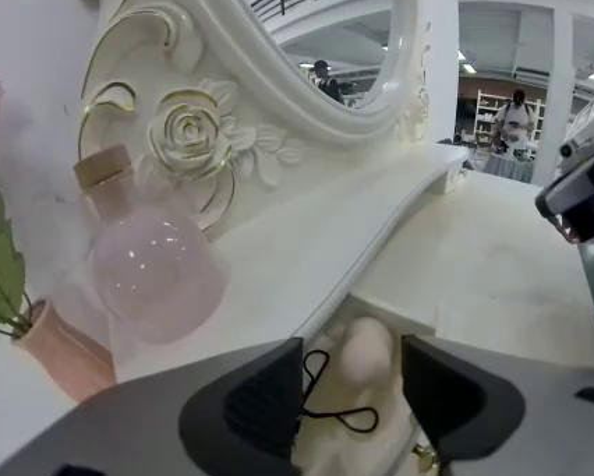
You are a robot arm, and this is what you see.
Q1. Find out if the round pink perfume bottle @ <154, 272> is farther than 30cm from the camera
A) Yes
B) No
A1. B)

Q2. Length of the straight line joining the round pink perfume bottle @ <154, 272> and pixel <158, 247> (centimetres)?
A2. 1.4cm.

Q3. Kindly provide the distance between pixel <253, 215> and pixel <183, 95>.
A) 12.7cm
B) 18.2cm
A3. A)

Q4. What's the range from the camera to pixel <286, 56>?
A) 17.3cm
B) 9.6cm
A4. A)

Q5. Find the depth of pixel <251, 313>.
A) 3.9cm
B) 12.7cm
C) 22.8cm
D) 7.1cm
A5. B)

